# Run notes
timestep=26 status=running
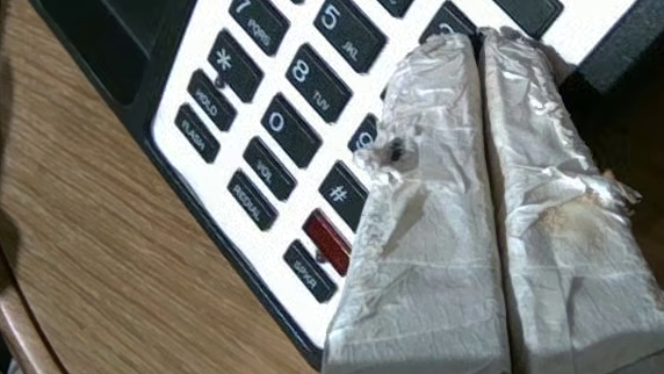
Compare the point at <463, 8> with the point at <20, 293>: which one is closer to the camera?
The point at <463, 8>.
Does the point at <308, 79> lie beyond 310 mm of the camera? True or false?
False.
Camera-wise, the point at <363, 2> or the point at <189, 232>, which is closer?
The point at <363, 2>.
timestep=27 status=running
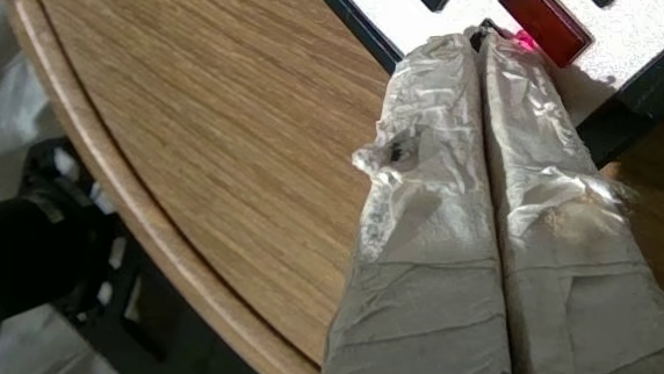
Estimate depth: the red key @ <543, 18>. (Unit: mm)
105 mm.
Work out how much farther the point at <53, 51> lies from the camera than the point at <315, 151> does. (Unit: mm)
73 mm.
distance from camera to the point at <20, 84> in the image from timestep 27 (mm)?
696 mm.
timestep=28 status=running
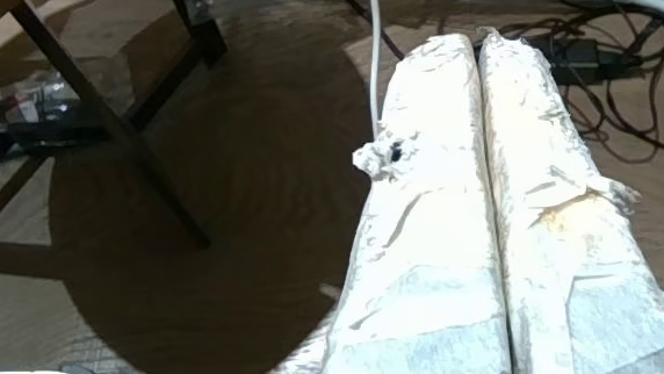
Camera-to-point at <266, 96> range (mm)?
866 mm.
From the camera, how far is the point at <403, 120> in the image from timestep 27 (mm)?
100 mm.
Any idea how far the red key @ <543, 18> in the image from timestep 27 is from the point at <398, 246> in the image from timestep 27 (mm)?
44 mm.
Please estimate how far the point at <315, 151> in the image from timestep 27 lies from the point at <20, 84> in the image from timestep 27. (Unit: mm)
566 mm.
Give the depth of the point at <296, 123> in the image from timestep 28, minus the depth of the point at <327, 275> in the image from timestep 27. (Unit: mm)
621 mm.
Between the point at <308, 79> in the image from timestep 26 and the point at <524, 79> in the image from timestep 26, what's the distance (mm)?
56 mm.
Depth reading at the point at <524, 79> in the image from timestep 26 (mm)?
102 mm.
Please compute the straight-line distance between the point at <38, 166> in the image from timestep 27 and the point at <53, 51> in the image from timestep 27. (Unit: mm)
353 mm.
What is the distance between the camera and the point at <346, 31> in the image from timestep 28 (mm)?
895 mm.
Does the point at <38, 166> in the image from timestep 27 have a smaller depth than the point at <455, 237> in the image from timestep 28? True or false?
False.
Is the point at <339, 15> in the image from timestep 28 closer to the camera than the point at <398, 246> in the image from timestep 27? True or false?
False.
